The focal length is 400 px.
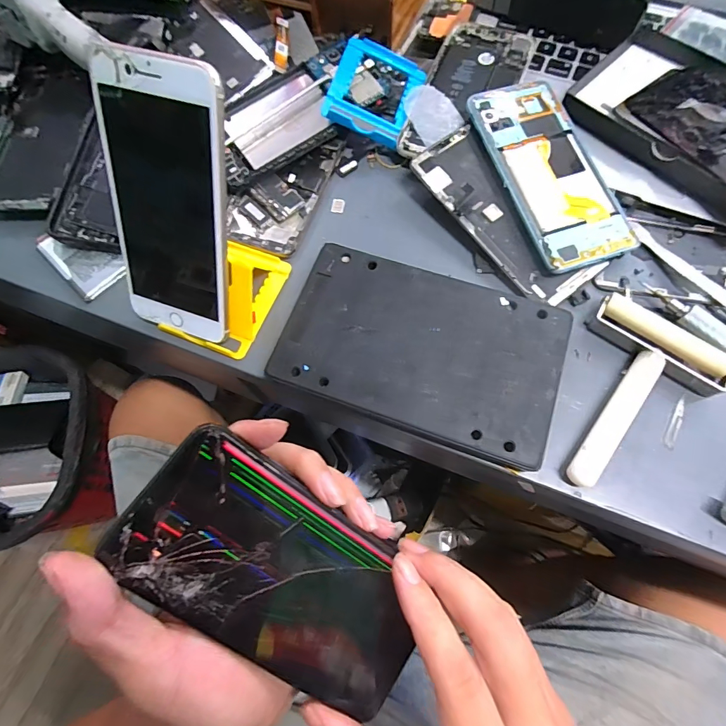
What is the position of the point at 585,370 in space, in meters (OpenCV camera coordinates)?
(0.147, 0.005, 0.265)

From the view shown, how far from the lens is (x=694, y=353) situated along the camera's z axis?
25.4 centimetres

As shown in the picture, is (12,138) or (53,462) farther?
(53,462)

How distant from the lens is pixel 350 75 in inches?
12.97

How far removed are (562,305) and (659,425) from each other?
0.316 ft

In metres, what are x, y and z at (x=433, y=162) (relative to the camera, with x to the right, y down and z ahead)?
(0.054, -0.152, 0.305)

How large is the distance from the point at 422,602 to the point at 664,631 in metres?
0.373

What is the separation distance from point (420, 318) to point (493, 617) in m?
0.170

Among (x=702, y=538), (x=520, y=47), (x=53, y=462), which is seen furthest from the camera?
(x=53, y=462)

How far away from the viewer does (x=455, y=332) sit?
262 millimetres

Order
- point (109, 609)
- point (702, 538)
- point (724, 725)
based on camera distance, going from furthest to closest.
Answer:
point (724, 725), point (702, 538), point (109, 609)

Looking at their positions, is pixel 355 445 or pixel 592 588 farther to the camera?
pixel 355 445

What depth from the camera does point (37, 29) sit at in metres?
0.330

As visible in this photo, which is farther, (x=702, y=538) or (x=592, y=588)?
(x=592, y=588)

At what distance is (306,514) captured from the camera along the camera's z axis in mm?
194

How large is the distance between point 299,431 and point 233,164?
1.677ft

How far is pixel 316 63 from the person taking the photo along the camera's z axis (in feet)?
1.099

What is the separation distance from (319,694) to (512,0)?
605mm

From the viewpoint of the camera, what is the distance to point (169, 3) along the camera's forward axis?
1.166 ft

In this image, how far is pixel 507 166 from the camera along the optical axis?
0.294 meters

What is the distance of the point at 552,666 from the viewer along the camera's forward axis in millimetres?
407

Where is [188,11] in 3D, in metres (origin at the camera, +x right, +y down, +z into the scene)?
(-0.156, -0.313, 0.357)

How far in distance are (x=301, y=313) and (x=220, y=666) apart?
194 millimetres
